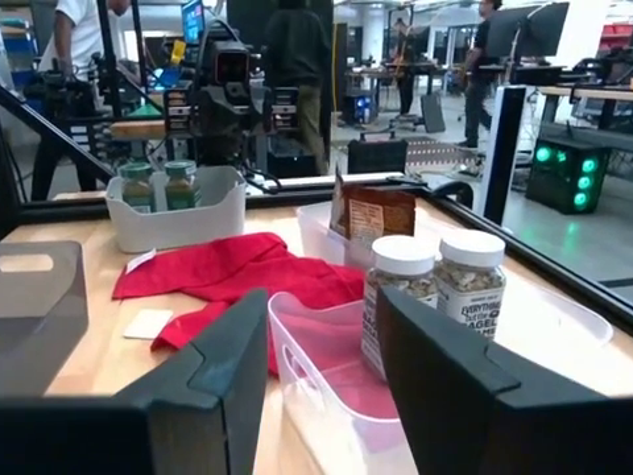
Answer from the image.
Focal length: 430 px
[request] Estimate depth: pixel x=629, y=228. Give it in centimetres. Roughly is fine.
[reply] Close to 379 centimetres.
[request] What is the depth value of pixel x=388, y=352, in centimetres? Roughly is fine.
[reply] Pixel x=388, y=352 sits about 10 centimetres away.
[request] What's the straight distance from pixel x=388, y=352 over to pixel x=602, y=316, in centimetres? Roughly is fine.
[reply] Close to 44 centimetres.
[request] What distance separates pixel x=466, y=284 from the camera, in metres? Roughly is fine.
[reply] Pixel x=466, y=284 sits about 0.32 metres away.
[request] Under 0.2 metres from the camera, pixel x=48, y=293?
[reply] No.
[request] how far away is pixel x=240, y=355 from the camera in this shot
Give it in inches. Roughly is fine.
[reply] 3 inches.
